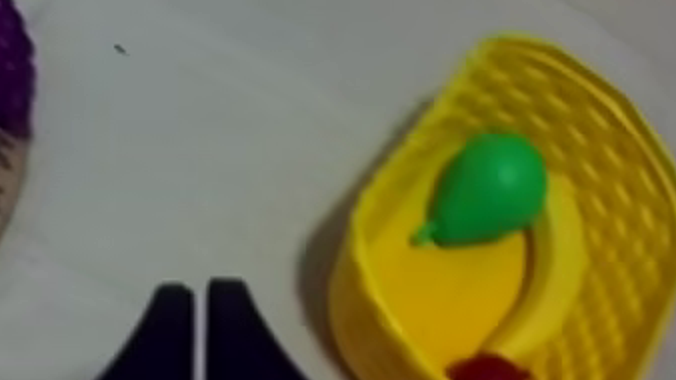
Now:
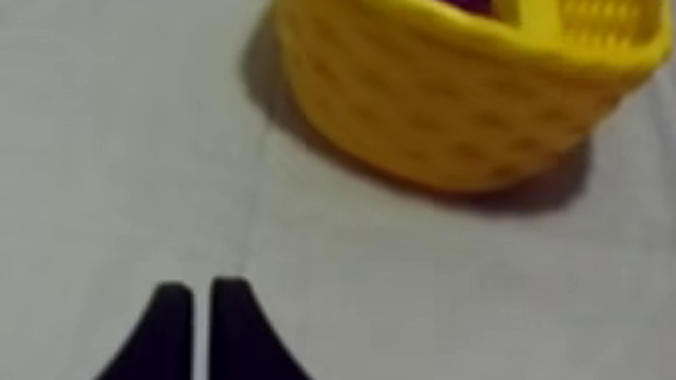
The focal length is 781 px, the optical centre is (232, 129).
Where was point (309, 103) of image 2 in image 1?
[335, 331]
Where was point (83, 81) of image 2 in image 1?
[168, 232]
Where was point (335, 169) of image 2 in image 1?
[337, 376]
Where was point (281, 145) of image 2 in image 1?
[304, 342]
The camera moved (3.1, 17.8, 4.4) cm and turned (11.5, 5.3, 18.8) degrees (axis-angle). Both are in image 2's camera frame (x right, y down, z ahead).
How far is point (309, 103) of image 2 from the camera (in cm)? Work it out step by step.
Match in image 1: (335, 331)
Lens distortion: too large to triangulate
Depth by eye ~ 33.6 cm
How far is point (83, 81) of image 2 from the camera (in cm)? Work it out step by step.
Match in image 1: (168, 232)
Lens distortion: small
With the camera's turn undone = (168, 232) rotated by (-11.5, -5.3, -18.8) degrees = (156, 426)
Parallax in y = 426 - 81 = 345 px
Pixels from centre = 426 - 129 = 297 px
Depth = (focal length * move down - pixels from centre * move ahead) / parallax = (781 * 17.8 - 297 * 4.4) / 345 = (13901.8 - 1306.8) / 345 = 12595 / 345 = 36.5 cm
